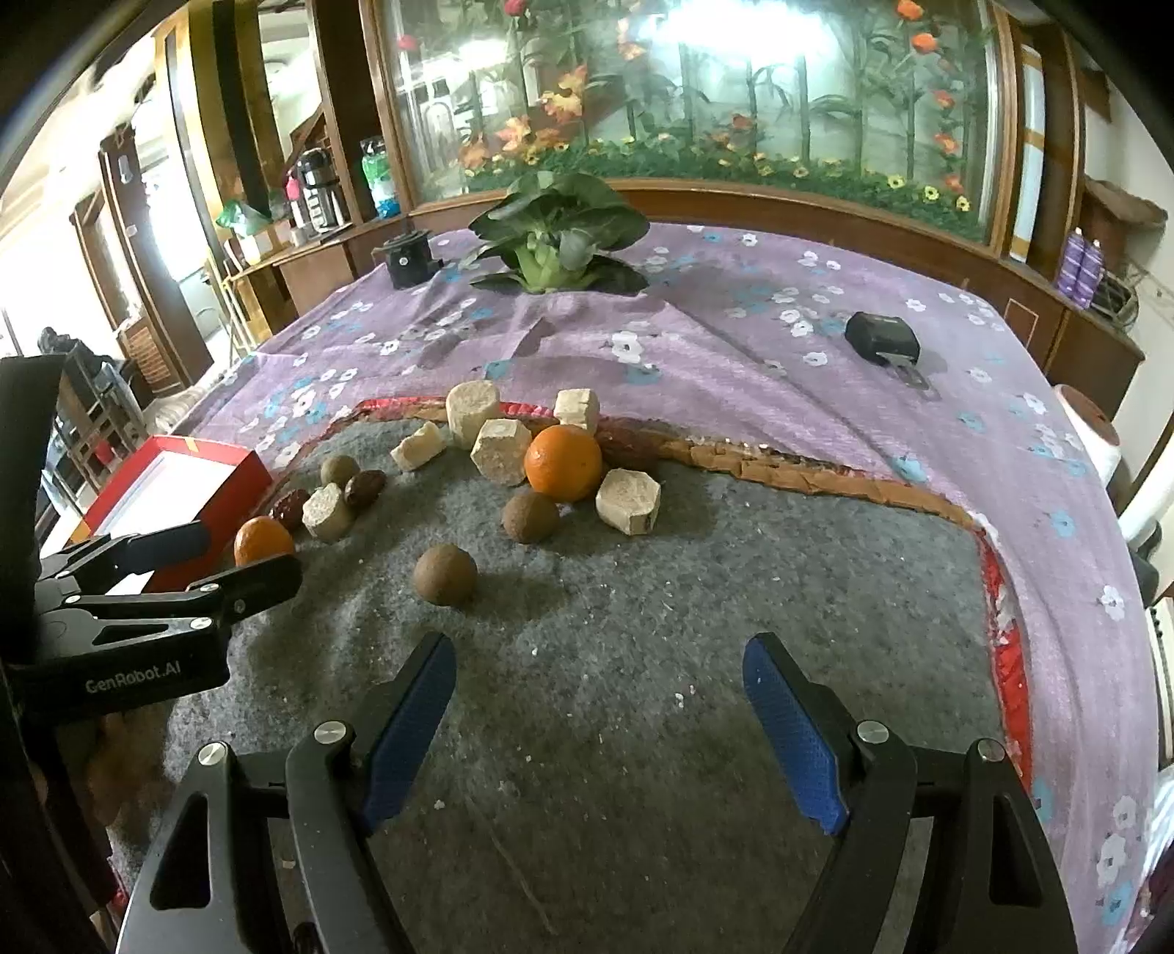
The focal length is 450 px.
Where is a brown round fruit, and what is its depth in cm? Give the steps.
Pixel: (445, 574)
Opposite edges: (416, 561), (476, 589)
Span in pixels = √((476 - 416)² + (589 - 561)²) = 66 px
Real span ≈ 2.5 cm
Distance from the camera = focal length × real span / span in pixels = 450 × 2.5 / 66 = 17.0 cm
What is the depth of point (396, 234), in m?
1.185
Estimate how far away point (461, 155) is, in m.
1.020
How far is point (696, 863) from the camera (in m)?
0.105
